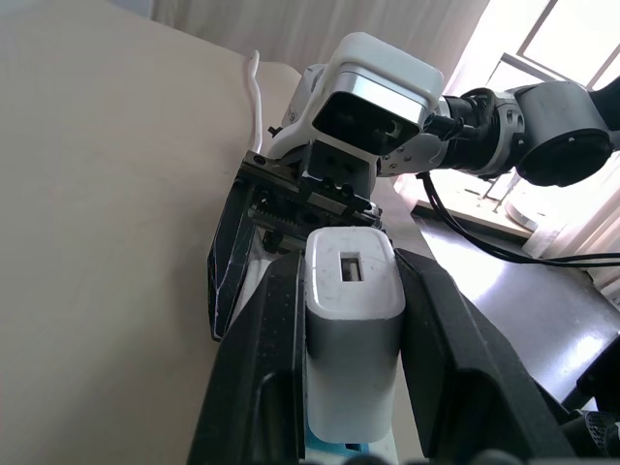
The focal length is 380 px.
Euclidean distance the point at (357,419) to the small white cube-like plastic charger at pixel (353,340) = 0.031 m
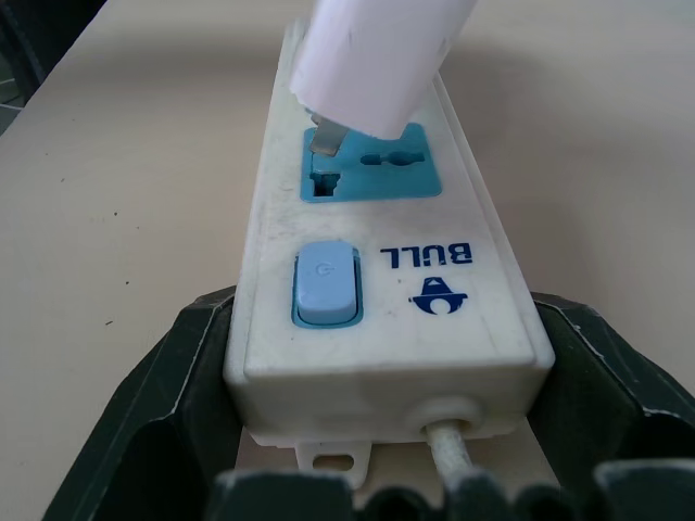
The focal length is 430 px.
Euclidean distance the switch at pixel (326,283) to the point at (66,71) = 0.218 m
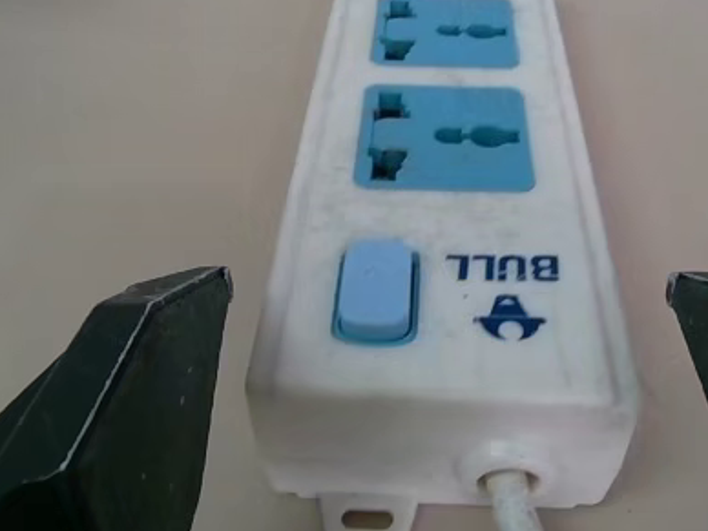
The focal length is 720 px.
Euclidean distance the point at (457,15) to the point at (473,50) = 0.015 m
